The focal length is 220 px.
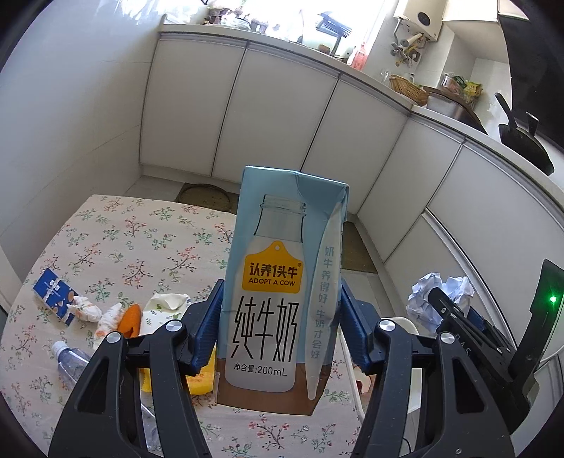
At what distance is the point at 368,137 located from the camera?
0.90 m

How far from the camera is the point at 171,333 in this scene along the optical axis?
0.218 feet

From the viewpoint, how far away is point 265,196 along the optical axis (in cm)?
9.3

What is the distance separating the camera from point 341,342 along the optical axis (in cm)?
34.1

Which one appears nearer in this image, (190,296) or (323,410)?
(323,410)

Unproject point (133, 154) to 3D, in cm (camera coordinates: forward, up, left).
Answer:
(80.0, 35.3, 69.1)

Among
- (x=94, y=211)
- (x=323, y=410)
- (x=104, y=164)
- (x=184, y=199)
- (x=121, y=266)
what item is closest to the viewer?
(x=323, y=410)

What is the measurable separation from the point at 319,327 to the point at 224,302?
1.71 inches

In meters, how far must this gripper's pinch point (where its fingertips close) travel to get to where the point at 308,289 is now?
0.04

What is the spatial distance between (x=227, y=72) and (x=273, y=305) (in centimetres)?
91.5

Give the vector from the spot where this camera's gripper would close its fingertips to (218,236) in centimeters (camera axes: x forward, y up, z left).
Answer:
(30.9, 2.3, 13.0)

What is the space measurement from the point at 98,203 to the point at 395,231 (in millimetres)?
1049

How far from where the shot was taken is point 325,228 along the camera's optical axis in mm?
95

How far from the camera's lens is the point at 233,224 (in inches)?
19.11

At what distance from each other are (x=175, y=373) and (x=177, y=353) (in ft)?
0.04

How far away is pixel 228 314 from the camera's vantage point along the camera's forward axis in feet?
0.28

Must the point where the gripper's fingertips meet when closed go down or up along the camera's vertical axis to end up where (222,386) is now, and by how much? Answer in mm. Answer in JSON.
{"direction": "down", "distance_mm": 37}

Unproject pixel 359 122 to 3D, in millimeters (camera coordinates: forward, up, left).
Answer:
(854, 490, -350)

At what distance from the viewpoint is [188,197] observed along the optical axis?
0.94 metres

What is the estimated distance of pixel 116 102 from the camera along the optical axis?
50.8 centimetres

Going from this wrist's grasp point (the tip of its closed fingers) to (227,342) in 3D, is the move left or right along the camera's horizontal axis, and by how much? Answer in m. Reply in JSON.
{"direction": "left", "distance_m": 0.023}

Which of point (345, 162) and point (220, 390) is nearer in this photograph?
point (220, 390)

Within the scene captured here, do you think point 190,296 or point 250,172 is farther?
point 190,296

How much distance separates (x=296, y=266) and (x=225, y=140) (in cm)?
91.8

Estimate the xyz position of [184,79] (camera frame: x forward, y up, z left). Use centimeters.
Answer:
(67.3, 62.4, 40.0)

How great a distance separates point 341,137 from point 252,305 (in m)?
0.97

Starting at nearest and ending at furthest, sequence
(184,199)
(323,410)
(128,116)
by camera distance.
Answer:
(323,410) → (128,116) → (184,199)
